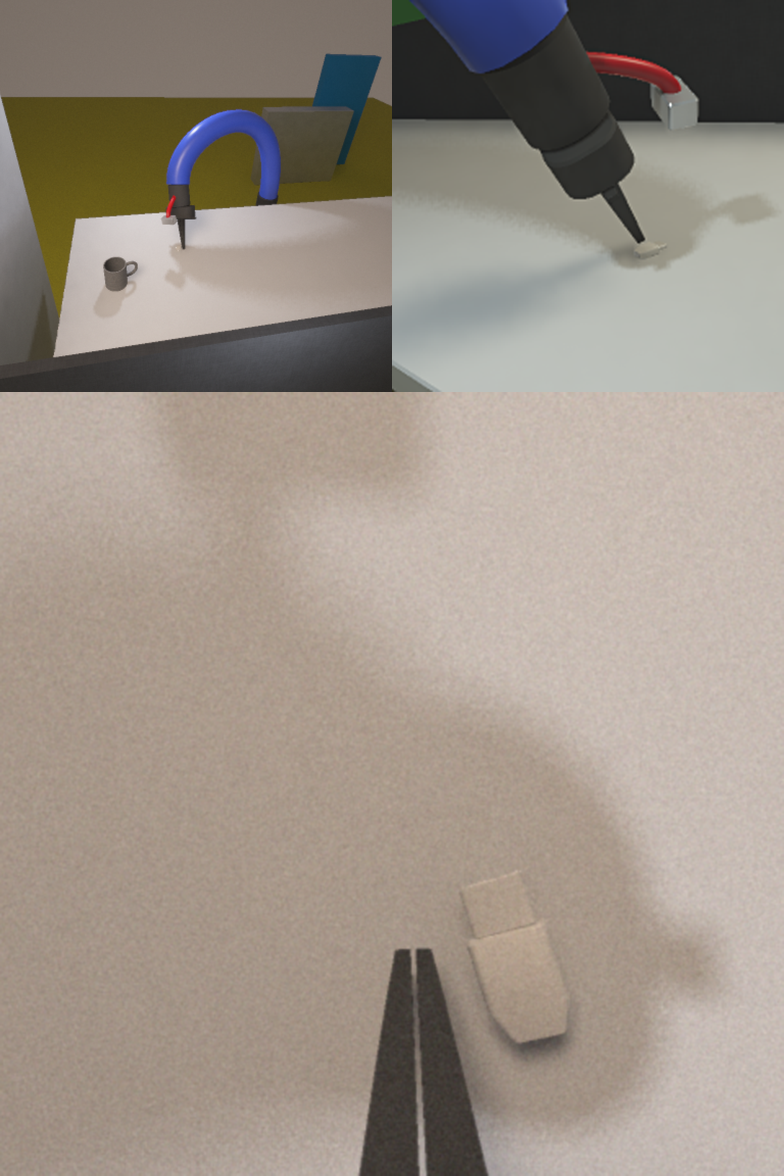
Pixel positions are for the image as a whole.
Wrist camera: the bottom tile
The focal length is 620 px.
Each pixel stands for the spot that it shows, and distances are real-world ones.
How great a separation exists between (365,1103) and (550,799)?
7.4 centimetres

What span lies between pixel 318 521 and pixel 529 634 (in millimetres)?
56

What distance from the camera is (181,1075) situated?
5.76 inches

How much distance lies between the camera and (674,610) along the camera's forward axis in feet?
0.368

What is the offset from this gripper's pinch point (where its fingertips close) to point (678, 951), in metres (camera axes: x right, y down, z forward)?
(0.047, -0.005, -0.011)

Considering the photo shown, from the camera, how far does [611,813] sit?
0.115 m

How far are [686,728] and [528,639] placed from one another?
3.4 cm

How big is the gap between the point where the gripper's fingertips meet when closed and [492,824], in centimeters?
3.1

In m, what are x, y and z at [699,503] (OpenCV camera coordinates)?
(0.056, -0.051, 0.111)

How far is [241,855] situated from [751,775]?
106mm

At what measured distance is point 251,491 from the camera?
146 mm

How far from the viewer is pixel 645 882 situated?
11.2 centimetres

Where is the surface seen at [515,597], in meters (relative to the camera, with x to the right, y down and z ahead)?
(0.025, -0.037, 0.123)

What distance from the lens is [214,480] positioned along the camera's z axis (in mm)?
150

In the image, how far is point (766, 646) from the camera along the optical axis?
0.350ft

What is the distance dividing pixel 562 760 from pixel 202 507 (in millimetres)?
106

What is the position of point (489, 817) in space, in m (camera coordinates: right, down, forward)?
(0.019, 0.007, 0.123)

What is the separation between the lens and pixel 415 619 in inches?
5.12

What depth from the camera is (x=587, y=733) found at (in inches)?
4.60

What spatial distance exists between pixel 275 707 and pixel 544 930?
0.076 meters
